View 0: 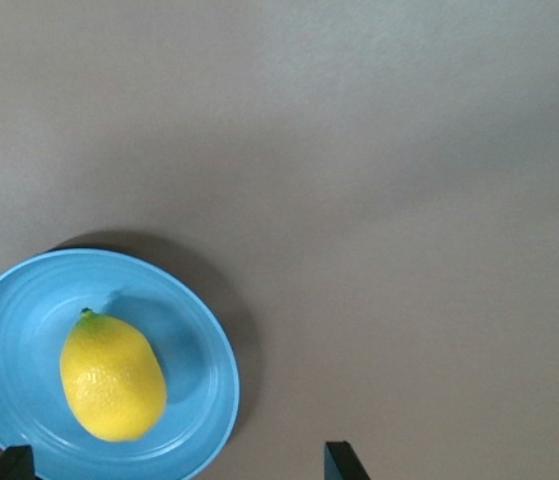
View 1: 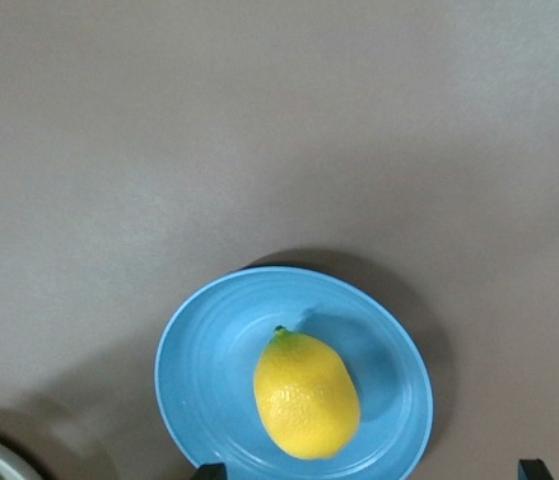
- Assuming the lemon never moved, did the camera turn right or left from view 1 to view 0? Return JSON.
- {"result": "right"}
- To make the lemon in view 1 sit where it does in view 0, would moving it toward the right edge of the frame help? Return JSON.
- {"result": "no"}
